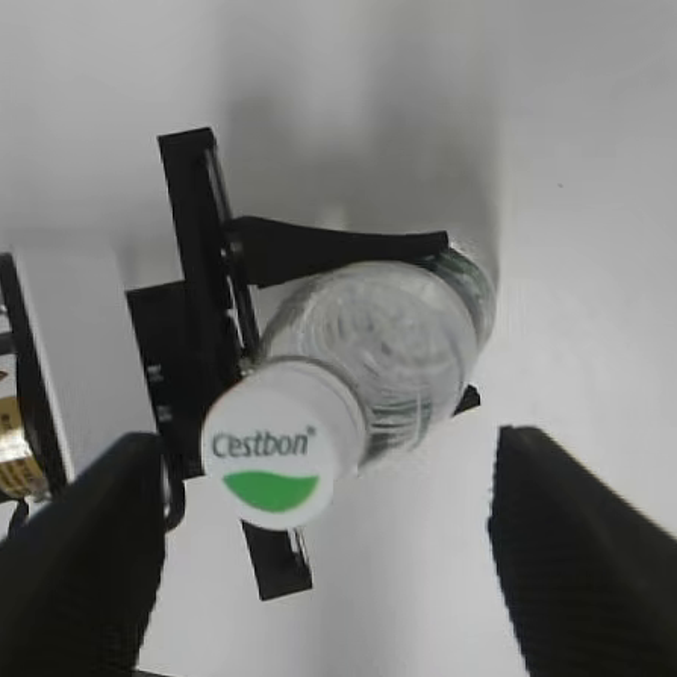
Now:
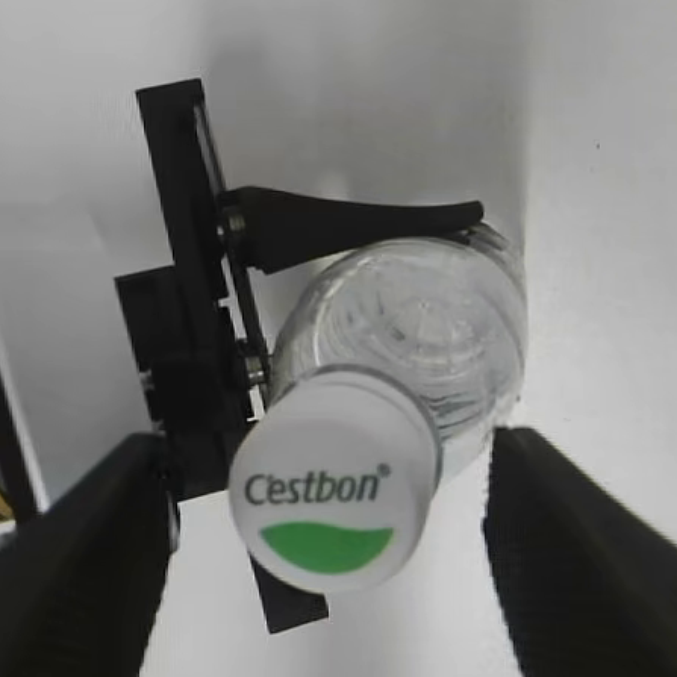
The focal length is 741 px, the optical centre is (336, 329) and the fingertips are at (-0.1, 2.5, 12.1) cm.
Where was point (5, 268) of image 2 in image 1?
[43, 278]
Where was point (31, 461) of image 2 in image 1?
[62, 440]
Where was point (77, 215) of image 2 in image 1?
[97, 237]
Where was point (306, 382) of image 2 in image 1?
[264, 368]
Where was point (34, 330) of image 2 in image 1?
[63, 326]
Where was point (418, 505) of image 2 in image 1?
[340, 459]
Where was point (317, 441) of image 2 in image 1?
[263, 409]
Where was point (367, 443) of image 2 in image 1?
[299, 410]
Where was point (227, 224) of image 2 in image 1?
[229, 247]
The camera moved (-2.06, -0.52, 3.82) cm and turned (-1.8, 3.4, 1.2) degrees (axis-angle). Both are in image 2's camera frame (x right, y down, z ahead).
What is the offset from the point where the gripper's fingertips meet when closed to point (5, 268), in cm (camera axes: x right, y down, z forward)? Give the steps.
In image 1: (43, 278)
Lens distortion: small
Without the rotation = (43, 278) rotated by (1.8, -3.4, -1.2) degrees = (-11, 260)
Shift in x = -11 - 5 = -16 px
Pixels from centre = -11 - 336 = -347 px
Depth = (focal length * move right - pixels from centre * move ahead) / shift = (741 * (-2.06) - (-347) * 3.82) / (-16) = (-1526.46 - (-1325.54)) / (-16) = -200.92 / (-16) = 12.6 cm
Right of the camera = (x - centre x) * depth / focal length = (5 - 336) * 12.6 / 741 = -5.6 cm
Down from the camera = (y - centre y) * depth / focal length = (268 - 329) * 12.6 / 741 = -1.0 cm
Offset = (right, down, depth) - fingertips = (-5.6, -1.0, 12.6) - (-0.1, 2.5, 12.1) = (-5.5, -3.5, 0.5) cm
Between the fingers? no
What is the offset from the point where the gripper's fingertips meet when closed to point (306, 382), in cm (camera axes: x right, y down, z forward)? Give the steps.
In image 1: (264, 368)
Lens distortion: small
Without the rotation = (264, 368) rotated by (1.8, -3.4, -1.2) degrees = (220, 347)
Shift in x = 220 - 306 = -86 px
Pixels from centre = 220 - 336 = -116 px
Depth = (focal length * move right - pixels from centre * move ahead) / shift = (741 * (-2.06) - (-116) * 3.82) / (-86) = (-1526.46 - (-443.12)) / (-86) = -1083.34 / (-86) = 12.6 cm
Right of the camera = (x - centre x) * depth / focal length = (306 - 336) * 12.6 / 741 = -0.5 cm
Down from the camera = (y - centre y) * depth / focal length = (382 - 329) * 12.6 / 741 = 0.9 cm
Offset = (right, down, depth) - fingertips = (-0.5, 0.9, 12.6) - (-0.1, 2.5, 12.1) = (-0.4, -1.6, 0.5) cm
Between the fingers? maybe
